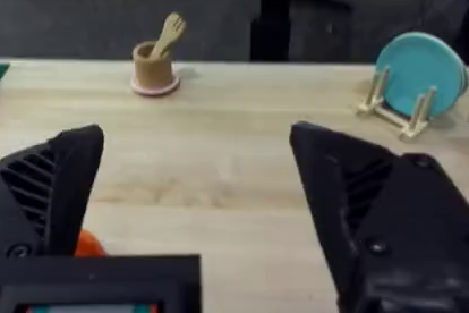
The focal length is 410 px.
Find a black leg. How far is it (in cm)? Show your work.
Pixel: (271, 24)
Edges: (253, 20), (289, 20)
Span in the image = 289 - 253 = 36 px
Actual span ~ 13.3 cm
Depth = focal length * actual span / span in the image = 410 * 13.3 / 36 = 151.5 cm
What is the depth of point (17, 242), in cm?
11.0
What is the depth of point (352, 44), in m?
2.346
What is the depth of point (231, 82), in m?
0.678
